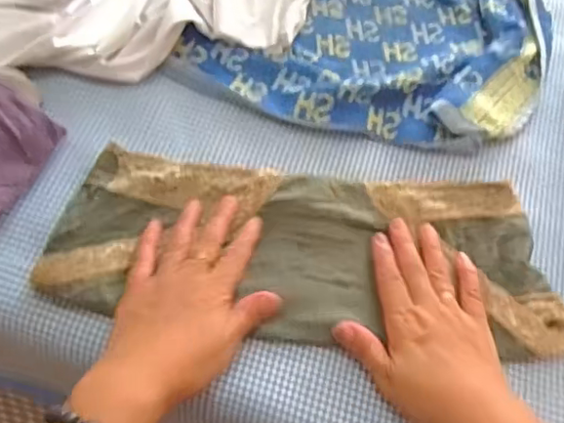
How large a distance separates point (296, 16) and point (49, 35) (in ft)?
0.73

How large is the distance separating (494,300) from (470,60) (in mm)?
235

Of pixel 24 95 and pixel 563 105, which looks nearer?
pixel 24 95

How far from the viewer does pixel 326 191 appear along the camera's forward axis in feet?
1.61

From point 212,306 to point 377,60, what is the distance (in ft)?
0.99

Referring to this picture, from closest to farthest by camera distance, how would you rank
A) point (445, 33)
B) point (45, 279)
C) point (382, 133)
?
point (45, 279) < point (382, 133) < point (445, 33)

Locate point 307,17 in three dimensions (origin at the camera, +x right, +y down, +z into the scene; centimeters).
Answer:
(2.6, -19.3, 60.2)

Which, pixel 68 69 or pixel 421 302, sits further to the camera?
pixel 68 69

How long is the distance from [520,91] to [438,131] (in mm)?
99

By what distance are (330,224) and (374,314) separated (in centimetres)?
8.0

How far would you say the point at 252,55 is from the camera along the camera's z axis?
564mm

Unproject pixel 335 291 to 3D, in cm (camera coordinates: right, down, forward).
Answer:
(4.1, 6.1, 46.0)

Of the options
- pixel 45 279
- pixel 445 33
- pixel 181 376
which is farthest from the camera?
pixel 445 33

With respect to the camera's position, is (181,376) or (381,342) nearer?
(181,376)

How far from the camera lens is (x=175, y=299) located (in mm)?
414

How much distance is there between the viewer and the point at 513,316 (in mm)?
456

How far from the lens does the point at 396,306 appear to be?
1.456 ft

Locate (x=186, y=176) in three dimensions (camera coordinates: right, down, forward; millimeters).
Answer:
(-77, -28, 487)

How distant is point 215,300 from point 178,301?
0.03 metres

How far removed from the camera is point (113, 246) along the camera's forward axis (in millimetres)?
454

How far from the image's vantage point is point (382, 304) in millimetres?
452

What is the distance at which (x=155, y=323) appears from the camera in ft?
1.31

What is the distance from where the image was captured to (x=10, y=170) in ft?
1.52
